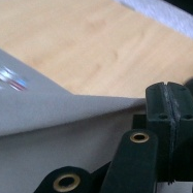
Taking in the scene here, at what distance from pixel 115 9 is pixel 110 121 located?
0.222 metres

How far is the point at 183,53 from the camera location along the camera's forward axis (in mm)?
301

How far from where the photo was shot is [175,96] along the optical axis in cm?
9.0

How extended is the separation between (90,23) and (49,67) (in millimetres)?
106

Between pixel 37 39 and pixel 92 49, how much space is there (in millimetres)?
76

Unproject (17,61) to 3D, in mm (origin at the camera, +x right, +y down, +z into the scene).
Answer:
(-94, -43, 299)

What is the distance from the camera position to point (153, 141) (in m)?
0.067

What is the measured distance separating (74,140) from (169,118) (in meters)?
0.160

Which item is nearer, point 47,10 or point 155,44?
point 155,44

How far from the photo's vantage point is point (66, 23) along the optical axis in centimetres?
35.1

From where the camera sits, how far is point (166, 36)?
0.325 metres

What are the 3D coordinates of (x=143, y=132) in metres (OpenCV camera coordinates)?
(0.016, 0.012, 0.072)

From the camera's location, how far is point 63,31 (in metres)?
0.338

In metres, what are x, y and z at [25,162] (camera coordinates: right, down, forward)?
(-0.061, 0.059, 0.218)

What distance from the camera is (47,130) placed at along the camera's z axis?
231 mm

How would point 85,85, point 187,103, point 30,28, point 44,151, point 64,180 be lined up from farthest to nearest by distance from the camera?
point 30,28 > point 85,85 > point 44,151 > point 187,103 > point 64,180

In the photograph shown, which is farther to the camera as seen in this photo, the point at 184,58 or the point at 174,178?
the point at 184,58

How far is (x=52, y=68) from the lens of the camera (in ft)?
0.953

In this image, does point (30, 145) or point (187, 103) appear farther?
point (30, 145)

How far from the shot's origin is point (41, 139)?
0.750 ft

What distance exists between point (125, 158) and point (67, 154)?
0.165 m

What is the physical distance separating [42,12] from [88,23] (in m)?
0.074

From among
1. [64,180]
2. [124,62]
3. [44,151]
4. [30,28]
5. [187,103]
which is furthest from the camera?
[30,28]
